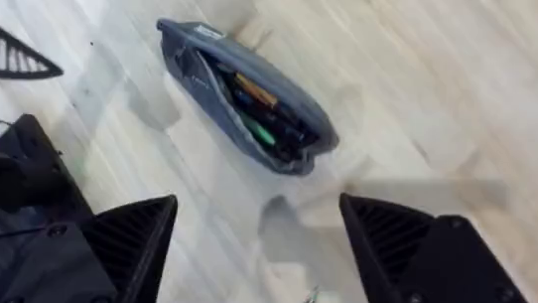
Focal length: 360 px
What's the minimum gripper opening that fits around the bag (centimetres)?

9.0

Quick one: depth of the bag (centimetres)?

40.1

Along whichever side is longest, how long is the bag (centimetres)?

22.5

